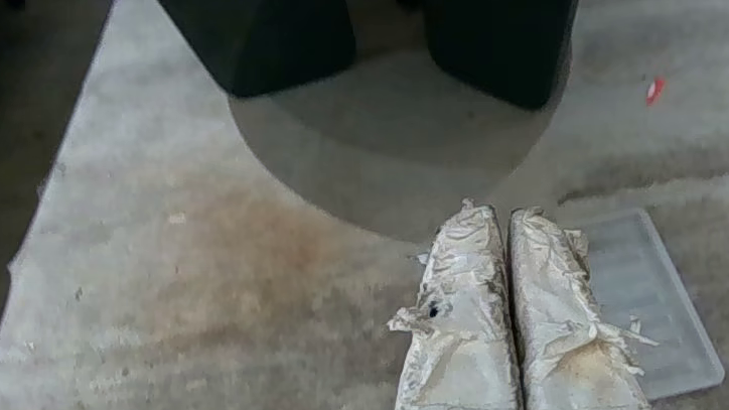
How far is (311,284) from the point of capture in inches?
35.59

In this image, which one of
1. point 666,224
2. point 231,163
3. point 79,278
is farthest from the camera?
point 231,163

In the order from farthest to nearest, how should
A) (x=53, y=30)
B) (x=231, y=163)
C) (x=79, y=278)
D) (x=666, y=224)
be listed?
(x=53, y=30)
(x=231, y=163)
(x=79, y=278)
(x=666, y=224)

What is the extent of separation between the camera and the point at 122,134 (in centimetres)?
119.4

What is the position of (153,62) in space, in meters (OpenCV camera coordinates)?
(-0.397, -0.265, 1.321)

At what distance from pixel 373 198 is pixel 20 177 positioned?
2.016ft

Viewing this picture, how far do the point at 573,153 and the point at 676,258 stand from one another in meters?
0.236

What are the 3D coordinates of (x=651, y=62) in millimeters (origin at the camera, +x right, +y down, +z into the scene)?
(488, -242, 1075)

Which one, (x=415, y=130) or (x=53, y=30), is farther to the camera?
(x=53, y=30)

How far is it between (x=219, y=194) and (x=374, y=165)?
0.808 ft

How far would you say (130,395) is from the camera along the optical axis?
84.5cm

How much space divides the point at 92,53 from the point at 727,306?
4.062ft

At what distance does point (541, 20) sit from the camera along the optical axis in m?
0.898

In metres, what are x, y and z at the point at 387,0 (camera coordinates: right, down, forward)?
(0.048, -0.398, 1.319)

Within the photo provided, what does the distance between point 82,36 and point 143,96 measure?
27.9 cm

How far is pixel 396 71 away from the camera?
3.852 ft

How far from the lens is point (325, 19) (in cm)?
110.0

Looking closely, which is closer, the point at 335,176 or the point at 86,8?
the point at 335,176

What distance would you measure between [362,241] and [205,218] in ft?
0.838

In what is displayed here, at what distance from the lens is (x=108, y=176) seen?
44.44 inches

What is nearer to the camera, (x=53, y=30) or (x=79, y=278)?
(x=79, y=278)

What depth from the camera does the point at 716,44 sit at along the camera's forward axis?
1.078 m

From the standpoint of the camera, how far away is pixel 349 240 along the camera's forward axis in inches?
37.10
